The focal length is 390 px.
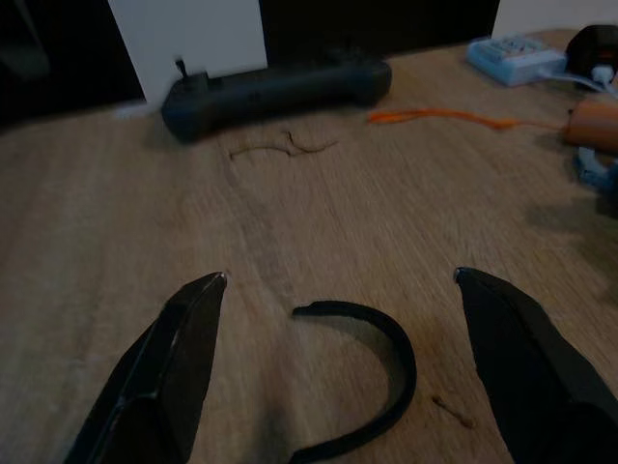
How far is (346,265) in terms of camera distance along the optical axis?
22.4cm

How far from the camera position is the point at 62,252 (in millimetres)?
249

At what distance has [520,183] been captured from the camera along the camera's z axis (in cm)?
27.8

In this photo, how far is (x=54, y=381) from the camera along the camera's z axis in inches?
7.07

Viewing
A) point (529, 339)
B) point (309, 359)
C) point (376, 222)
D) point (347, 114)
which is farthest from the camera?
point (347, 114)

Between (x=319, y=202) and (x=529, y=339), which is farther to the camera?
(x=319, y=202)

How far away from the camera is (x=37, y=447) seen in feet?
0.52

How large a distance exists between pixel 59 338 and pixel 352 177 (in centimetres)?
20.9

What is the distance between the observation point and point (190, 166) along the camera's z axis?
0.32 meters

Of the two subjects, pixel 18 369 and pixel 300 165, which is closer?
pixel 18 369

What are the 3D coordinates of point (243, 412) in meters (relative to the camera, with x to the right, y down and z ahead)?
(-0.027, 0.077, 0.162)

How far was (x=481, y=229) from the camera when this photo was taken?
0.792ft

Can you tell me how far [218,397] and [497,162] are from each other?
0.26 metres

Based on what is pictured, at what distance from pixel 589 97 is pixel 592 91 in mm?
14

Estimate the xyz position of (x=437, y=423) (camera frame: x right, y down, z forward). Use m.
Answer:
(0.052, 0.078, 0.155)

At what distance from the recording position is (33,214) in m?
0.28

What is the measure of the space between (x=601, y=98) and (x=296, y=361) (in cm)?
37.2

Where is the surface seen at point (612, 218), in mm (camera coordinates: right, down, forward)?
(188, -5, 241)

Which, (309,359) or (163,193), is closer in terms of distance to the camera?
(309,359)

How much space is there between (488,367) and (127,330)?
173 millimetres

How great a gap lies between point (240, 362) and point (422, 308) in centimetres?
9.3

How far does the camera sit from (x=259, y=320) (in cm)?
19.7

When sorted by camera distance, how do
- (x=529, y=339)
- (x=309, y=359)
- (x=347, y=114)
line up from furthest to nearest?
1. (x=347, y=114)
2. (x=309, y=359)
3. (x=529, y=339)
